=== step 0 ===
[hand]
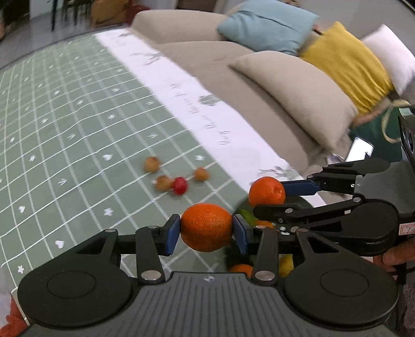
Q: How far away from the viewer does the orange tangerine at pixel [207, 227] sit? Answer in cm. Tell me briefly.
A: About 13.7 cm from the camera.
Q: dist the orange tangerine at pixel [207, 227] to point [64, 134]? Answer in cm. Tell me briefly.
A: Approximately 36.3 cm.
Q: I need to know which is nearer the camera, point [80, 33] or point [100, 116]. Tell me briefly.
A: Pretty sure it's point [100, 116].
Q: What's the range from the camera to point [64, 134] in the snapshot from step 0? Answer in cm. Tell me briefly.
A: 31.1 cm or so.
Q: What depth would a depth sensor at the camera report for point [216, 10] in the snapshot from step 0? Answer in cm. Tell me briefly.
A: Approximately 207.7 cm.
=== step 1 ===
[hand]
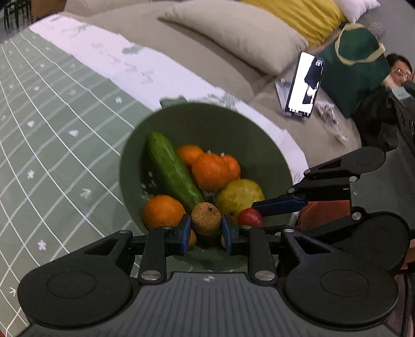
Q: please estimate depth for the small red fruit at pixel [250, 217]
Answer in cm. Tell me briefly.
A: 17.4 cm or so.
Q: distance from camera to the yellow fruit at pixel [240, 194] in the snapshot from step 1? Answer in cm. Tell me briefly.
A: That's 21.5 cm.
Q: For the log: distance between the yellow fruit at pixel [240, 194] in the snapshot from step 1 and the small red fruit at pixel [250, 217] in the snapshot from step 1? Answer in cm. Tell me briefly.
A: Estimated: 4.4 cm.
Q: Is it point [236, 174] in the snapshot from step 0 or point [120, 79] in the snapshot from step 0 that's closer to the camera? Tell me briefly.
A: Point [236, 174] in the snapshot from step 0 is nearer.
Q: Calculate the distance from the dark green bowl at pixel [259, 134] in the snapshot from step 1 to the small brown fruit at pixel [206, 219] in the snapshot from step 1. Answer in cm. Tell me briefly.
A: Looks like 14.9 cm.
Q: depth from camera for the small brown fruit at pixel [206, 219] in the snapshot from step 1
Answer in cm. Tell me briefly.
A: Roughly 15.1 cm from the viewpoint.
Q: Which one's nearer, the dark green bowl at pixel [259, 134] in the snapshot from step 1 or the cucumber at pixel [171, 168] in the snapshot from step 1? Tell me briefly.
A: It looks like the cucumber is nearer.
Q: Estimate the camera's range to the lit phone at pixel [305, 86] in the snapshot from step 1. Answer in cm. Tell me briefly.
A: The lit phone at pixel [305, 86] in the snapshot from step 1 sits about 37.2 cm away.
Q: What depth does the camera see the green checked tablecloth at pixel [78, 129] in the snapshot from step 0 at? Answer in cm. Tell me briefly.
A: Its depth is about 32.7 cm.
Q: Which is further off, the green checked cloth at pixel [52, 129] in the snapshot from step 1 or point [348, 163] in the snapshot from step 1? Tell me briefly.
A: Farther: the green checked cloth at pixel [52, 129] in the snapshot from step 1
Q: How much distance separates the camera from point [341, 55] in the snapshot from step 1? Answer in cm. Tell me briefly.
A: It's 40.8 cm away.
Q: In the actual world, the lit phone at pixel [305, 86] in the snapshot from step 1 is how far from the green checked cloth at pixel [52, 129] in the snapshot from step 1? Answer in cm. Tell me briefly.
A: 51.4 cm
